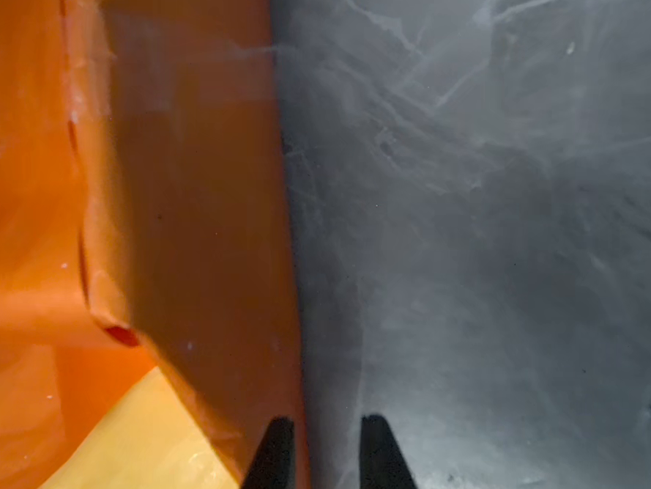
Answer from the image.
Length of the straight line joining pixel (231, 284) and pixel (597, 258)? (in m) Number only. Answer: 0.089
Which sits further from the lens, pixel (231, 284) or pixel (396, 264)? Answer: pixel (396, 264)
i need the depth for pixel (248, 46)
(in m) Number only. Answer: 0.135
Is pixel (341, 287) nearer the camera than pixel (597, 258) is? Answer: no
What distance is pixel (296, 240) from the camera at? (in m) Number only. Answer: 0.159
